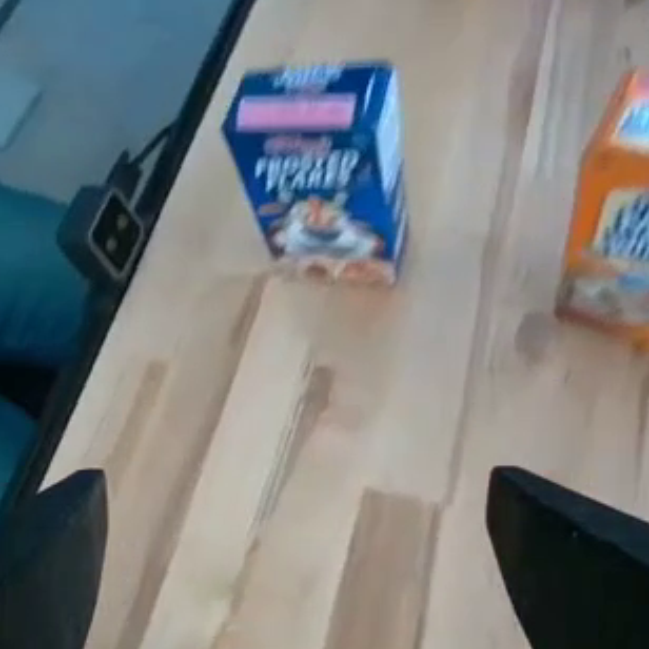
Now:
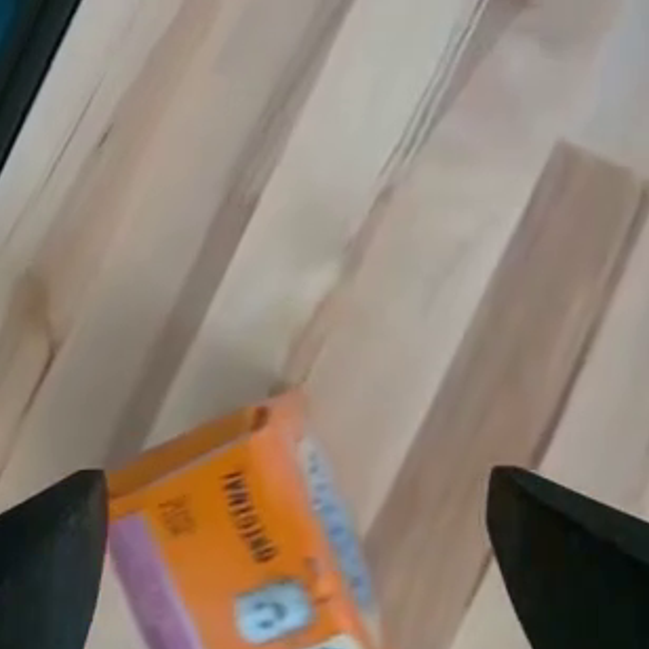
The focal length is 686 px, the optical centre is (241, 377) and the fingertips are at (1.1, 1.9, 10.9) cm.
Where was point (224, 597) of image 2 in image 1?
out of view
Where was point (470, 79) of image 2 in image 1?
[298, 458]
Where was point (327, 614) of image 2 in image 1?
out of view
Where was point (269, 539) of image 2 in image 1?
out of view
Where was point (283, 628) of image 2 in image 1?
out of view
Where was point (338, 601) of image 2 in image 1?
out of view
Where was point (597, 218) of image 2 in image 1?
[404, 537]
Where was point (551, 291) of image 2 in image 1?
[382, 599]
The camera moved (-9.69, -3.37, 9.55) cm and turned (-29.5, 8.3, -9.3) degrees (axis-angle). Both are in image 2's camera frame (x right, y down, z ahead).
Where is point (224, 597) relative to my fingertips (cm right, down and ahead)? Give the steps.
Match in image 1: out of view, so can't triangulate
Depth ≈ 13.8 cm
Right of the camera = (x − centre x) × depth / focal length = (224 − 241) × 13.8 / 686 = -0.3 cm
Down from the camera = (y − centre y) × depth / focal length = (597 − 377) × 13.8 / 686 = 4.4 cm
Offset = (right, down, depth) − fingertips = (-0.3, 4.4, 13.8) − (1.1, 1.9, 10.9) = (-1.4, 2.5, 2.9) cm
Is that point where the fingertips would close? no
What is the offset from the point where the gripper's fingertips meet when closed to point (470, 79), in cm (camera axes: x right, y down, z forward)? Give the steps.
Match in image 1: (298, 458)
Lens distortion: small
Without the rotation = (298, 458) rotated by (29.5, -8.3, 9.3) degrees = (213, 91)
Shift in x = 213 − 470 = -257 px
Pixels from centre = 213 − 241 = -28 px
Depth = (focal length × move right − pixels from centre × move ahead) / shift = (686 × (-9.69) − (-28) × 9.55) / (-257) = (-6647.34 − (-267.4)) / (-257) = -6379.94 / (-257) = 24.8 cm
Right of the camera ≈ 8.4 cm
Down from the camera ≈ -10.9 cm
Offset = (right, down, depth) − fingertips = (8.4, -10.9, 24.8) − (1.1, 1.9, 10.9) = (7.3, -12.8, 13.9) cm
Is that point where the fingertips would close? no
